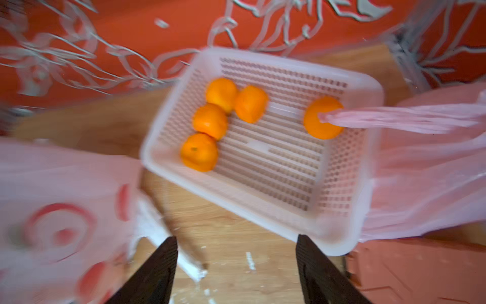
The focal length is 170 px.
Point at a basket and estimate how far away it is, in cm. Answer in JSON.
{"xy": [292, 181], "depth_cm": 33.8}
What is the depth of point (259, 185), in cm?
34.8
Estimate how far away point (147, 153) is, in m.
0.302
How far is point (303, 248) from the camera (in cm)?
9.1
